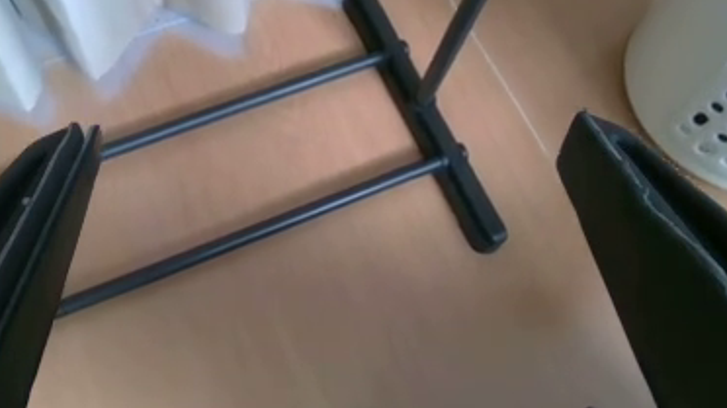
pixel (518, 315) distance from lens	792 millimeters
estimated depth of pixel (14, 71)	674 millimeters
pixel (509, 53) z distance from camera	920 millimeters
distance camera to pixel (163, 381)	697 millimeters
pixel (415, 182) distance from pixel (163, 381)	387 millimeters
